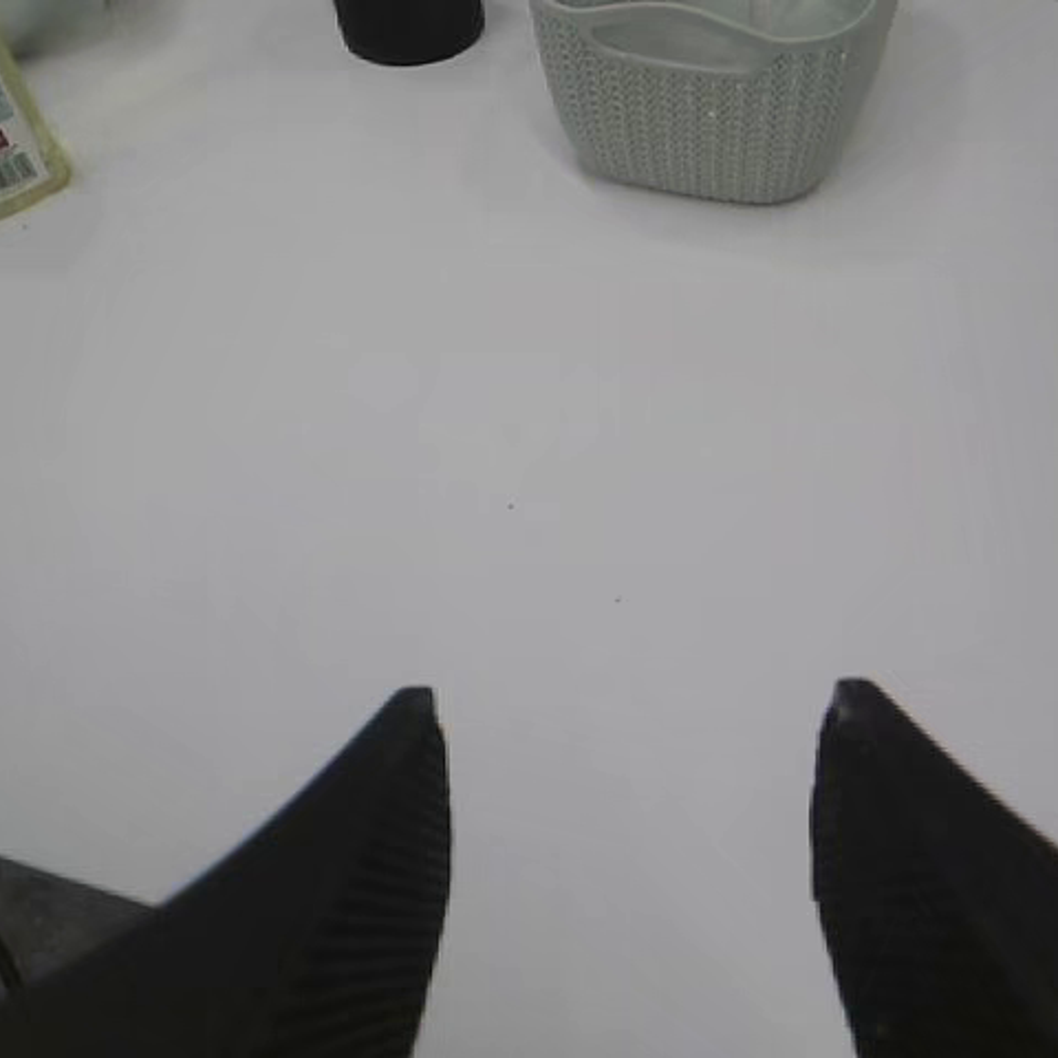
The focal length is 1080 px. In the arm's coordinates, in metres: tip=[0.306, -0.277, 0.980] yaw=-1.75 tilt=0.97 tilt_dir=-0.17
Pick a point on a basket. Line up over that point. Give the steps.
Basket: at (710, 98)
Spot straight below the gripper: (629, 978)
Error right in the picture ≈ 0.040 m
Error up in the picture ≈ 0.331 m
Picture right, in the arm's axes = (cos(yaw), sin(yaw)) = (cos(-1.75), sin(-1.75)) = (-0.178, -0.984)
Picture up, in the arm's axes = (-sin(yaw), cos(yaw)) = (0.984, -0.178)
Move = error right · picture right + error up · picture up = 0.040 · (-0.178, -0.984) + 0.331 · (0.984, -0.178) = (0.319, -0.098) m
New position = tip + move = (0.306, -0.277) + (0.319, -0.098) = (0.625, -0.375) m
Length of the move = √(0.319² + (-0.098)²) = 0.334 m
Lined up before moving (within 0.02 m)? 0.334 ≥ 0.02, so no
